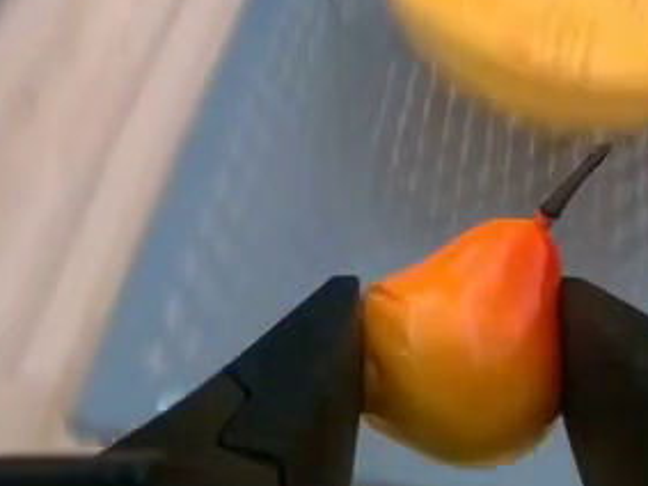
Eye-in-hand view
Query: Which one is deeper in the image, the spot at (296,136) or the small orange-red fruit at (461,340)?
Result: Given the small orange-red fruit at (461,340) and the spot at (296,136), the farther one from the lens is the spot at (296,136).
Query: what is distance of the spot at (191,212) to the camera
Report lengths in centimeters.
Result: The z-distance from the camera to the spot at (191,212) is 24.9 centimeters.
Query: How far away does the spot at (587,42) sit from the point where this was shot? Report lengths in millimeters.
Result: Seen from the camera, the spot at (587,42) lies at a depth of 269 millimeters.
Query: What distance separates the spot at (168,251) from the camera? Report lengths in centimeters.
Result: Measured from the camera, the spot at (168,251) is 24.2 centimeters away.
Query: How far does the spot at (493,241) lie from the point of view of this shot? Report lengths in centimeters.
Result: The camera sees the spot at (493,241) at a depth of 10.0 centimeters.
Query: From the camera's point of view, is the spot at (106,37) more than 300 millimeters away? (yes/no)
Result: yes
